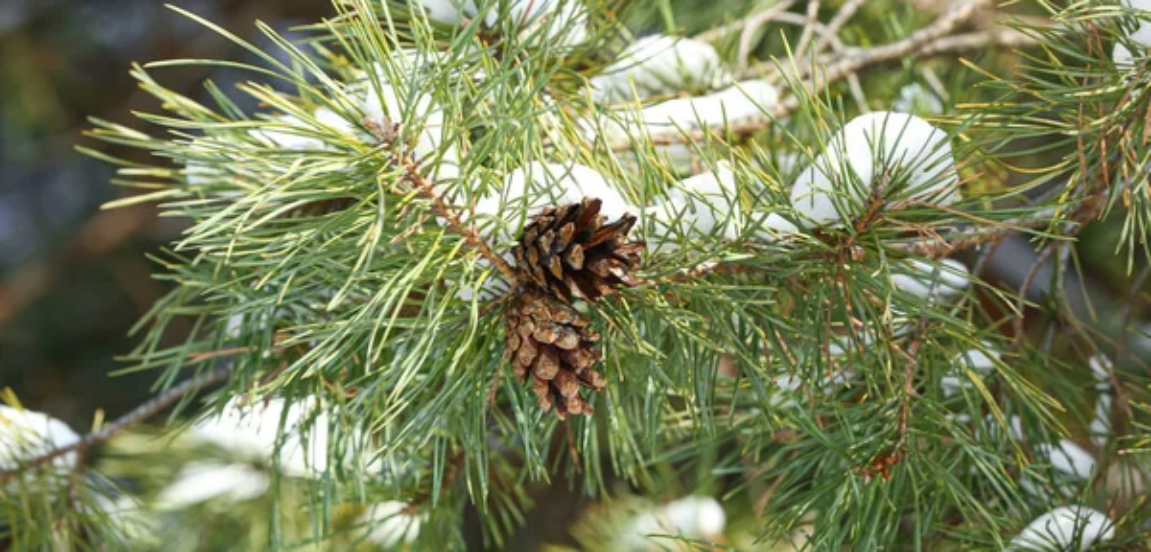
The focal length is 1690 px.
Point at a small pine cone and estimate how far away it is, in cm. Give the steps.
Pixel: (578, 252)
Edge pixels: (515, 248), (637, 255)
Size in the image = √((637 - 515)² + (255 - 248)²) = 122 px
Actual size ≈ 4.0 cm
Depth = focal length × actual size / size in the image = 1690 × 4.0 / 122 = 55.4 cm
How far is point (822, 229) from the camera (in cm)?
57.8
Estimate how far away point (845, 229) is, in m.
0.58
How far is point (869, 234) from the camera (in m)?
0.58
